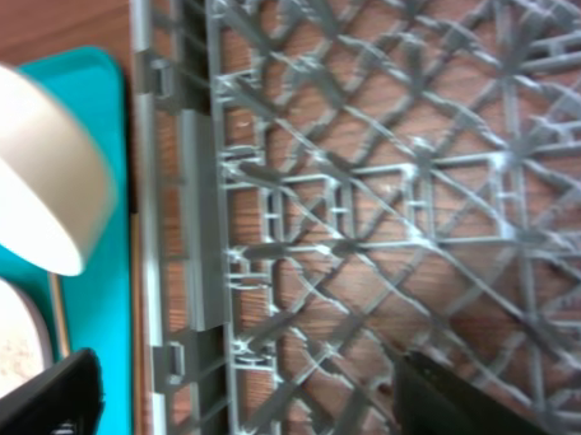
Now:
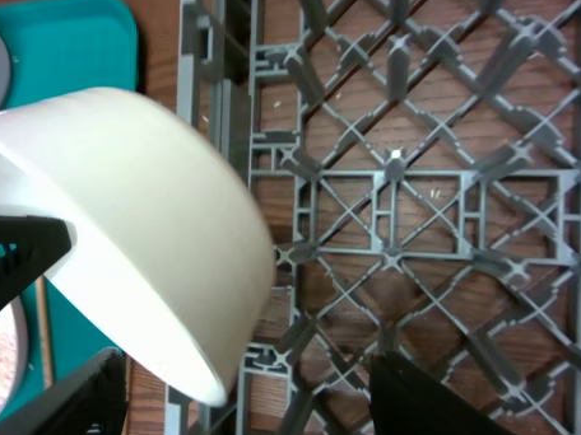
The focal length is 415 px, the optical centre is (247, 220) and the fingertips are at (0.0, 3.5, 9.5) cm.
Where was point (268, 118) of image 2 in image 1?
[237, 138]
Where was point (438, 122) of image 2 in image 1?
[374, 124]
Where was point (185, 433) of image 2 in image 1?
[171, 424]
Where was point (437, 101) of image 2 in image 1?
[379, 103]
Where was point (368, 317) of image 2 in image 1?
[339, 308]
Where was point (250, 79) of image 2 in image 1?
[212, 106]
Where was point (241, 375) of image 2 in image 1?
[231, 371]
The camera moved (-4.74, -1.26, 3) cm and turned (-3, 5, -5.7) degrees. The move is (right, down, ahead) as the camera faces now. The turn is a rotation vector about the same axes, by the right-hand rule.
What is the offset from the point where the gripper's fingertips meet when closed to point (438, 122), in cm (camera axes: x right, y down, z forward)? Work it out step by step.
In image 1: (374, 124)
Lens distortion: small
Without the rotation = (374, 124) rotated by (3, -5, 5.7) degrees = (347, 115)
Disparity in x = 347 − 438 = -91 px
Pixels from centre = 347 − 247 = 100 px
Depth = (focal length × move right − pixels from centre × move ahead) / disparity = (415 × (-4.74) − 100 × 3) / (-91) = (-1967.1 − 300) / (-91) = -2267.1 / (-91) = 24.9 cm
Right of the camera = (x − centre x) × depth / focal length = (438 − 247) × 24.9 / 415 = 11.5 cm
Down from the camera = (y − centre y) × depth / focal length = (122 − 220) × 24.9 / 415 = -5.9 cm
From the fingertips = (right, down, depth) − fingertips = (11.5, -5.9, 24.9) − (0.0, 3.5, 9.5) = (11.5, -9.4, 15.4) cm
Between the fingers? no
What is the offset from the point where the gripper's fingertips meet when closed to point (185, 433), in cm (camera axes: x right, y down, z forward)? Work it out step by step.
In image 1: (171, 424)
Lens distortion: small
Without the rotation = (171, 424) rotated by (3, -5, 5.7) degrees = (116, 392)
Disparity in x = 116 − 185 = -69 px
Pixels from centre = 116 − 247 = -131 px
Depth = (focal length × move right − pixels from centre × move ahead) / disparity = (415 × (-4.74) − (-131) × 3) / (-69) = (-1967.1 − (-393)) / (-69) = -1574.1 / (-69) = 22.8 cm
Right of the camera = (x − centre x) × depth / focal length = (185 − 247) × 22.8 / 415 = -3.4 cm
Down from the camera = (y − centre y) × depth / focal length = (433 − 220) × 22.8 / 415 = 11.7 cm
From the fingertips = (right, down, depth) − fingertips = (-3.4, 11.7, 22.8) − (0.0, 3.5, 9.5) = (-3.4, 8.2, 13.3) cm
Between the fingers? no
